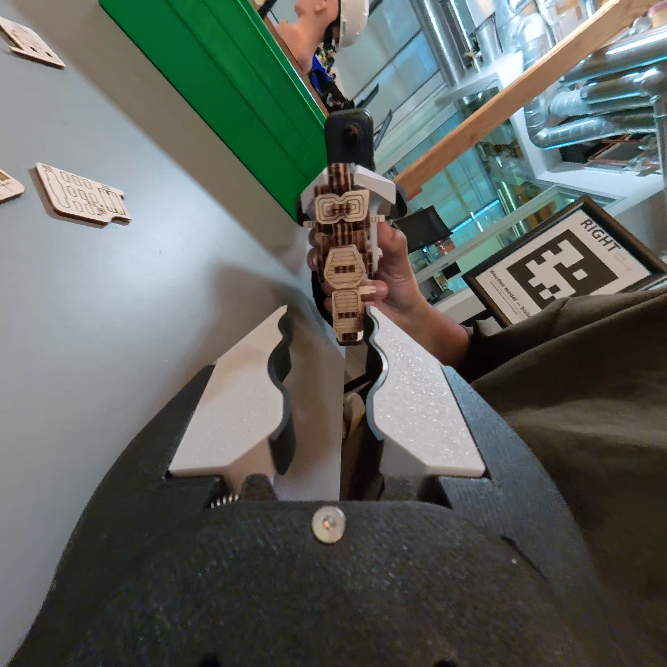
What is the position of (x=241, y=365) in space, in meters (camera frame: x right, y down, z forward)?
(-0.030, 0.011, 0.092)

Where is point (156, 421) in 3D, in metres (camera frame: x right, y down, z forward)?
(-0.047, 0.023, 0.074)

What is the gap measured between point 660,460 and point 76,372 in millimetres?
311

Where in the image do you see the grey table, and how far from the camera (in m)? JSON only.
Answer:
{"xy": [108, 306], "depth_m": 0.127}

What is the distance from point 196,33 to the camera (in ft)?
0.877

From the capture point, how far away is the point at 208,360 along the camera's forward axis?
0.156 metres

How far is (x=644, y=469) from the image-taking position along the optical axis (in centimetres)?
17.3

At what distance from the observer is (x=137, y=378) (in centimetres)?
12.1

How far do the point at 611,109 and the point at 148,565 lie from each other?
3674 millimetres

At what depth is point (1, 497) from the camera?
0.252ft

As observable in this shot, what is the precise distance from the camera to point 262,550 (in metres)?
0.047

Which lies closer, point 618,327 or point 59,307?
point 59,307

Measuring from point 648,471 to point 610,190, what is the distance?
3.612 m

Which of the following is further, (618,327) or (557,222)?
(557,222)

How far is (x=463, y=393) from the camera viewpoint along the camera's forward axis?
83 mm

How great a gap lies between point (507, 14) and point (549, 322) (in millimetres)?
4653

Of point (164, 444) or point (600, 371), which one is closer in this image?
point (164, 444)

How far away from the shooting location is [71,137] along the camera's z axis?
6.17 inches
